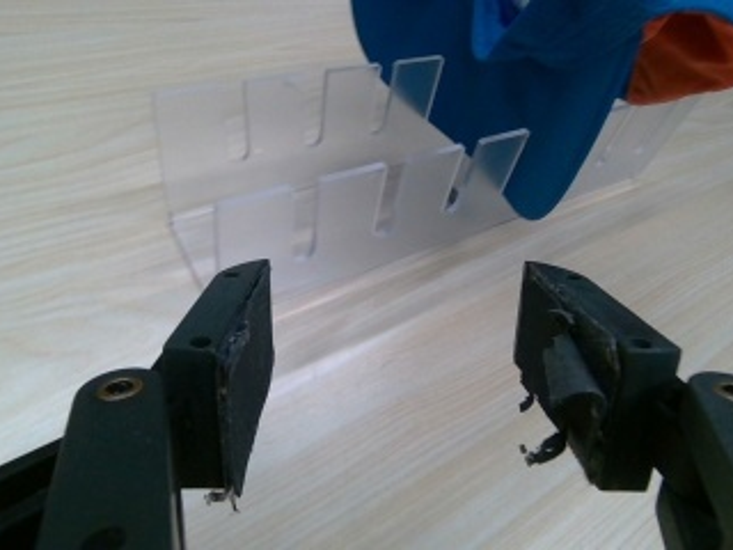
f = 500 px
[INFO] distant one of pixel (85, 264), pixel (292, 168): Pixel (292, 168).
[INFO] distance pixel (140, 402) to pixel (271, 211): 10.9 centimeters.
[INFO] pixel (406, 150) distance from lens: 28.6 centimeters.
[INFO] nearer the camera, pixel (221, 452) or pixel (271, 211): Pixel (221, 452).
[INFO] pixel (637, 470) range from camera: 7.5 centimeters.
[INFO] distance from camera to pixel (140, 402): 6.4 centimeters.
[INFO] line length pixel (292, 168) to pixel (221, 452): 19.4 centimeters.
